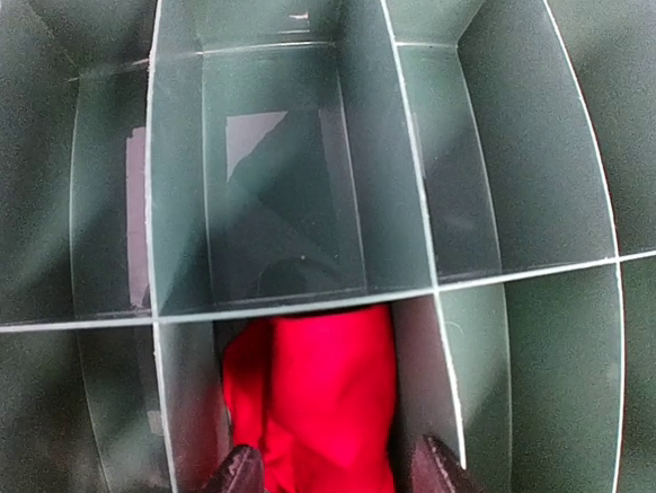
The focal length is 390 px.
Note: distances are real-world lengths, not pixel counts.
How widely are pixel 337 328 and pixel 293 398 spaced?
0.024 m

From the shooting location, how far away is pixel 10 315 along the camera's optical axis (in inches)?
3.48

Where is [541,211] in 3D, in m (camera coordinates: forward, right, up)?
(0.121, 0.074, 0.012)

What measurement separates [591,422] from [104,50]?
0.230 m

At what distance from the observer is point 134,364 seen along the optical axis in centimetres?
13.4

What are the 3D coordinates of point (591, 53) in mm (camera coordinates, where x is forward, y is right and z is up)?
(134, 120, 89)

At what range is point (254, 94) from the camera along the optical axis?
0.152 meters

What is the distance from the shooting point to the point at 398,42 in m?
0.160

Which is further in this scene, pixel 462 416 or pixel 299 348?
pixel 462 416

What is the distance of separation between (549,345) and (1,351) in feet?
0.584

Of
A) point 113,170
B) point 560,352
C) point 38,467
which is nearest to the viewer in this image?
point 38,467

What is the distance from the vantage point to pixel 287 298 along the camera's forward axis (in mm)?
144

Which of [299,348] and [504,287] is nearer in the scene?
[299,348]

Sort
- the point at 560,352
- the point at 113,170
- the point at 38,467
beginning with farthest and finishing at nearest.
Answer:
the point at 113,170, the point at 560,352, the point at 38,467

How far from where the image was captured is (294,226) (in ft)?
0.485

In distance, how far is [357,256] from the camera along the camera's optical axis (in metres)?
0.149

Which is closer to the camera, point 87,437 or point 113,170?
point 87,437

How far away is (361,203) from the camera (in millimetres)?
143

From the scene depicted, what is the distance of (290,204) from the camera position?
0.148 meters

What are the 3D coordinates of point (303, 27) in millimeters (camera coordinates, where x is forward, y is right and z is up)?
(144, -10, 91)

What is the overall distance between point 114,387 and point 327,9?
17.2cm

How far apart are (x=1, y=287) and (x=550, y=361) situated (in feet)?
0.600

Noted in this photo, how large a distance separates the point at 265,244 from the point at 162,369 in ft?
0.259
